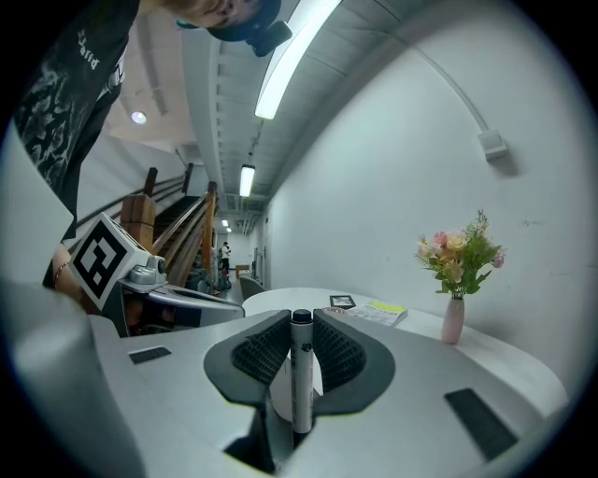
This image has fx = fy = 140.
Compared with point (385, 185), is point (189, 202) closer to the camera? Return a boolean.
false

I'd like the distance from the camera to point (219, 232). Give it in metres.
4.313 metres

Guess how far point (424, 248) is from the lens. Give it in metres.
0.278 metres

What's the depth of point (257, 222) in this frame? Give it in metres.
4.301 metres

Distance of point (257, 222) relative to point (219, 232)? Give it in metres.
1.391 metres

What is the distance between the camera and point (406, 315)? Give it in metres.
0.441 metres

